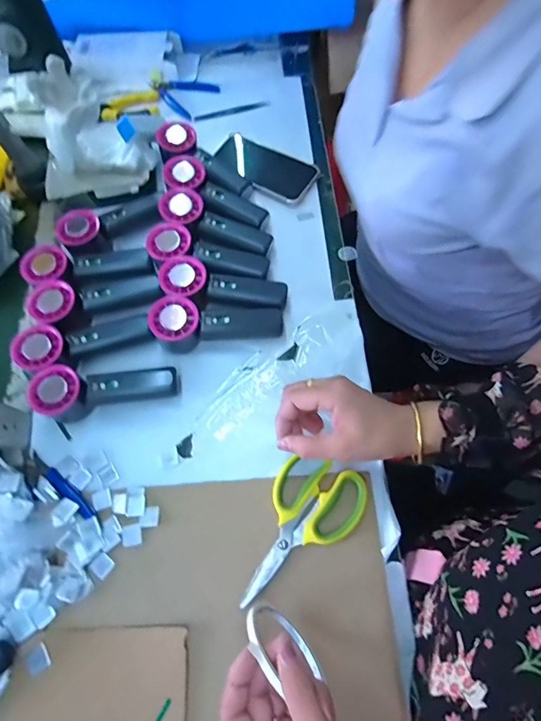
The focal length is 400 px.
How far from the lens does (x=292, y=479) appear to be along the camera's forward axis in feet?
1.46

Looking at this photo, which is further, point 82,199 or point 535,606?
point 82,199

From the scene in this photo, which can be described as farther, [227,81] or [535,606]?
[227,81]

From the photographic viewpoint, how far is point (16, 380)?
508 mm

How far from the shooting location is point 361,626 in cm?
39.1

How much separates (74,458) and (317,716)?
0.35 metres

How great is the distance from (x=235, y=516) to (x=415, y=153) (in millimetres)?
417

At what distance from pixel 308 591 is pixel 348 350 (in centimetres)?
26.8

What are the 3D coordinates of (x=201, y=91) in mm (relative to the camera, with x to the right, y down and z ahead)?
(-120, -467, 698)

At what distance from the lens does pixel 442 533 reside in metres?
0.43

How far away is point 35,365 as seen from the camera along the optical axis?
0.46 m

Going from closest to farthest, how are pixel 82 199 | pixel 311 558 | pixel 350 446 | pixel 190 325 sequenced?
pixel 350 446, pixel 311 558, pixel 190 325, pixel 82 199

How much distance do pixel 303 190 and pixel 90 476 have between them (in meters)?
0.48

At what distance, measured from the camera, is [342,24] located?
662 mm

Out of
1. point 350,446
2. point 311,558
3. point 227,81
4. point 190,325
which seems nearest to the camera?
point 350,446

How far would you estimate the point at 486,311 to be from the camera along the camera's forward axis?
54.1 cm

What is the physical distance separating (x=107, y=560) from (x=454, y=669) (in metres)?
0.33

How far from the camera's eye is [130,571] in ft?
1.39

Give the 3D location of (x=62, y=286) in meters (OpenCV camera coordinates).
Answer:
(-0.259, -0.092, 0.500)

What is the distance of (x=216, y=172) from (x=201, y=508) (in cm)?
45.9

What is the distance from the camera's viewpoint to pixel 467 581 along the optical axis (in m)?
0.26

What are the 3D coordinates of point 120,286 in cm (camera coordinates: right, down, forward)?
(-20.2, -10.0, 54.1)

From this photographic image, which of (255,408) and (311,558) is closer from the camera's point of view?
(311,558)
